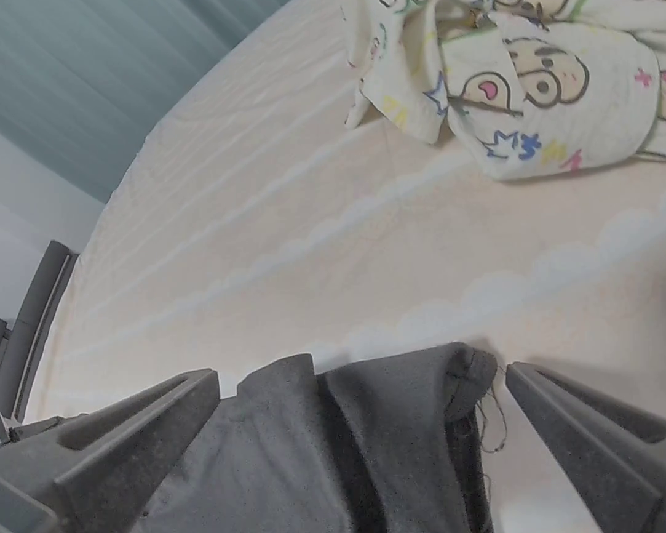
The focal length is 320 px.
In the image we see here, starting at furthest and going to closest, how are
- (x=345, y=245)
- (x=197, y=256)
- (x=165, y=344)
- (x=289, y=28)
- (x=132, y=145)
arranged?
(x=132, y=145) > (x=289, y=28) > (x=197, y=256) > (x=165, y=344) > (x=345, y=245)

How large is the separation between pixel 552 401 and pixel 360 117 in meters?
0.204

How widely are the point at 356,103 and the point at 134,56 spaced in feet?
5.650

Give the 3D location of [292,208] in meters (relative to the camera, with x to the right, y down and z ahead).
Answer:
(-0.030, -0.042, 0.231)

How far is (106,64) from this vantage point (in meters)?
1.260

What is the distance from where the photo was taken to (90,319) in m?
0.514

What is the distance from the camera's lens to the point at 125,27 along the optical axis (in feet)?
3.613

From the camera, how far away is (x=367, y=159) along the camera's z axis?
198 mm

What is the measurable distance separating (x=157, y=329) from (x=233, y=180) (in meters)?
0.172

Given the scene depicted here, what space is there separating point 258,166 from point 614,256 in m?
0.293

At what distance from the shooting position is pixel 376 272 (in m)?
0.158

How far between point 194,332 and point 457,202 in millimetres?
219

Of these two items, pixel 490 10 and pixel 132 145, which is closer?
pixel 490 10

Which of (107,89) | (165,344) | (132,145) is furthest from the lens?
(132,145)

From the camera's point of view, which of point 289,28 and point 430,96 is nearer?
point 430,96

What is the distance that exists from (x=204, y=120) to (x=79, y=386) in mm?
535

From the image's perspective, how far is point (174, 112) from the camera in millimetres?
1043

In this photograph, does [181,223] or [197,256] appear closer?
[197,256]

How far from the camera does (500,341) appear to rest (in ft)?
0.358

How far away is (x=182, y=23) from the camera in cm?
111.2

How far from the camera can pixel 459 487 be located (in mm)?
91

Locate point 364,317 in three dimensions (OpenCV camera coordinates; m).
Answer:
(0.015, 0.025, 0.152)

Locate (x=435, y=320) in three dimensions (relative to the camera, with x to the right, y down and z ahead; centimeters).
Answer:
(4.2, 2.3, 12.8)
